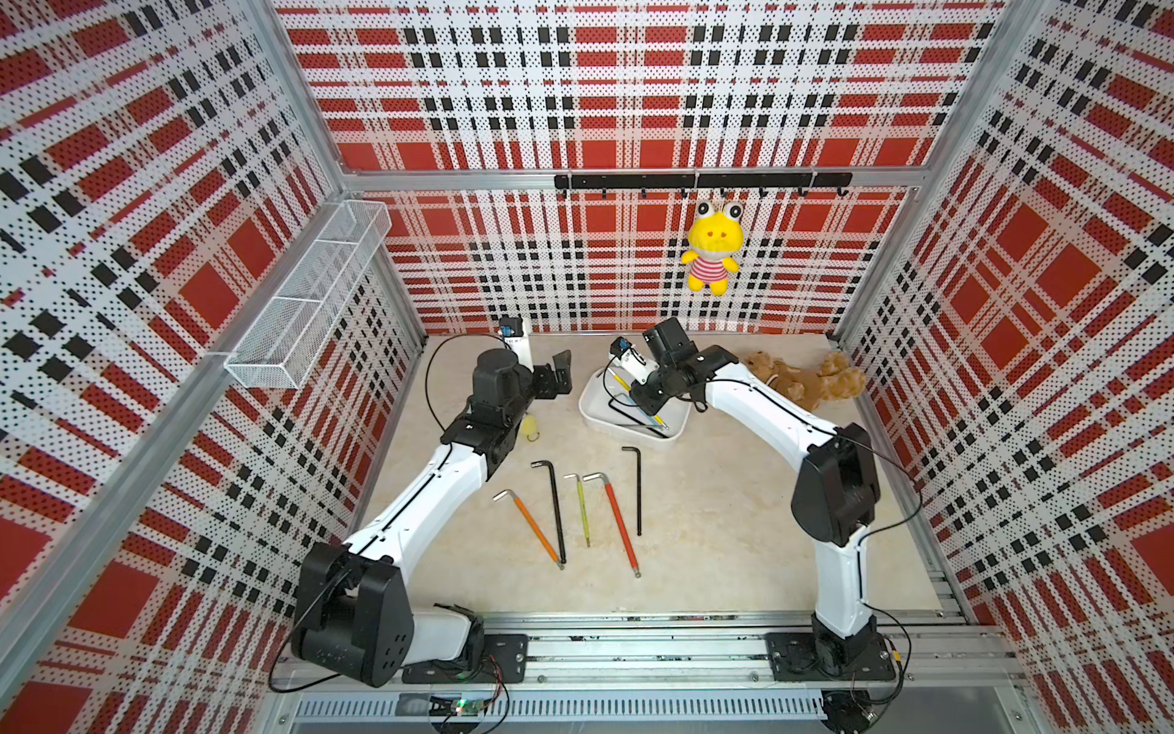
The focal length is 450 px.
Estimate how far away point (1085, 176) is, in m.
0.635
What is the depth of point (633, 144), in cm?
87.9
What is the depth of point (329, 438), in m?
0.904
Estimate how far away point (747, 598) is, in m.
0.817
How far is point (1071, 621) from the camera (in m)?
0.662
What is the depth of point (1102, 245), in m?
0.614
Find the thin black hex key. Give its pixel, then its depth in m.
(638, 523), 0.904 m
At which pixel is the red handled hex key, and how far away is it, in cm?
(618, 515), 91.0 cm
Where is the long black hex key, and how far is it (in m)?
(561, 543), 0.875 m
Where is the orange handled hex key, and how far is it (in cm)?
(527, 515), 91.7 cm
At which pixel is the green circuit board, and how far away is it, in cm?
(466, 706), 70.3 cm
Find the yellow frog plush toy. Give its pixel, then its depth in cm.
(716, 233), 93.1 cm
